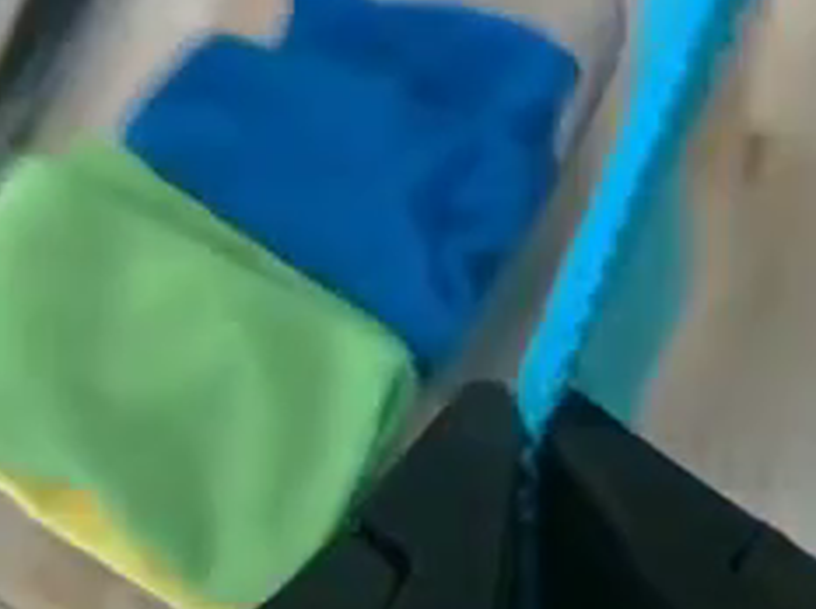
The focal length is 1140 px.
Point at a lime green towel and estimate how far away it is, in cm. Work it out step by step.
Location: (138, 365)
Edges: (81, 485), (246, 238)
Span in the image = sqrt((246 - 81)^2 + (485 - 238)^2) = 297 px
True span ≈ 8.9 cm
Depth = focal length * true span / span in the image = 1140 * 8.9 / 297 = 34.2 cm
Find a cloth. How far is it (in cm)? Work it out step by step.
Location: (355, 138)
Edges: (273, 47), (527, 233)
Span in the image = sqrt((527 - 273)^2 + (233 - 47)^2) = 315 px
True span ≈ 11.5 cm
Depth = focal length * true span / span in the image = 1140 * 11.5 / 315 = 41.6 cm
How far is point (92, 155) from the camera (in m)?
0.368
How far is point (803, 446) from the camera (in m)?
0.376
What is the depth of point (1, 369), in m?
0.331
